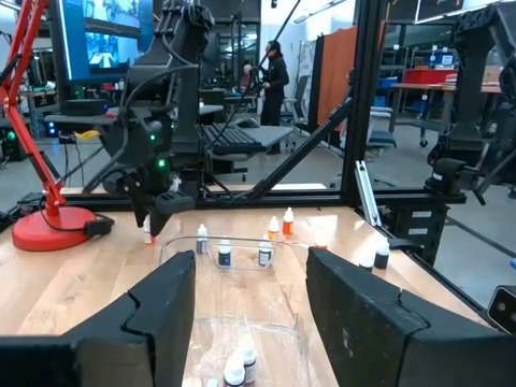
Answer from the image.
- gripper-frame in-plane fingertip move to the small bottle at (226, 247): right: 4 millimetres, down: 201 millimetres
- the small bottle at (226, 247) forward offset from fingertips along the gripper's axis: 381 millimetres
